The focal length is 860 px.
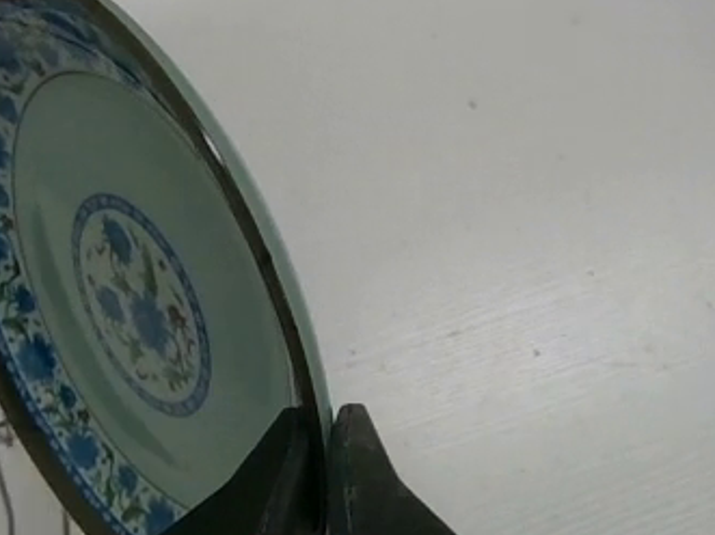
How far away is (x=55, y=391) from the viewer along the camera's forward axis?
21.8 cm

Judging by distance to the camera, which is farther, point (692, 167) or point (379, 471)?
point (692, 167)

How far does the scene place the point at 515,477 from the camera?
0.45 m

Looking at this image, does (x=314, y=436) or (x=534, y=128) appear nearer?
(x=314, y=436)

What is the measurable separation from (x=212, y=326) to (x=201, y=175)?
0.03m

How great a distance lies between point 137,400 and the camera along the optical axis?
8.06 inches

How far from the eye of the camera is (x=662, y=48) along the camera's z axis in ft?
1.69

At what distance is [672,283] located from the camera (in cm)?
47.4

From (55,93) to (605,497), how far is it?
36.2 centimetres

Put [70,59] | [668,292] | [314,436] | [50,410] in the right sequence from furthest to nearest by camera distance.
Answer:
[668,292] → [50,410] → [70,59] → [314,436]

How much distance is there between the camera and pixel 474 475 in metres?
0.45

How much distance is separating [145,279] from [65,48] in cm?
5.0

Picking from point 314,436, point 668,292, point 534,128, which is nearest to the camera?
point 314,436

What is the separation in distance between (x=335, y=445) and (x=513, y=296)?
369mm

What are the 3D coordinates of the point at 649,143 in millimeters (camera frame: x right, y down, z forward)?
(169, -72, 499)

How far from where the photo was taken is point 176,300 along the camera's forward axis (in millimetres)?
183

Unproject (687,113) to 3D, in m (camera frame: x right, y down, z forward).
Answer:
(0.193, -0.090, 0.502)

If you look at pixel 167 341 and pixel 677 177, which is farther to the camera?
pixel 677 177

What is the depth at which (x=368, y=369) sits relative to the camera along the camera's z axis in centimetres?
47.3

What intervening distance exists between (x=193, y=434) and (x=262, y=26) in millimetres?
397

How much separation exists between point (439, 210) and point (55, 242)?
31.6 centimetres

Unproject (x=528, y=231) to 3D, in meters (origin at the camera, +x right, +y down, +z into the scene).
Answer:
(0.097, -0.020, 0.489)

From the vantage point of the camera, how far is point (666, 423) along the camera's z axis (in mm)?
452
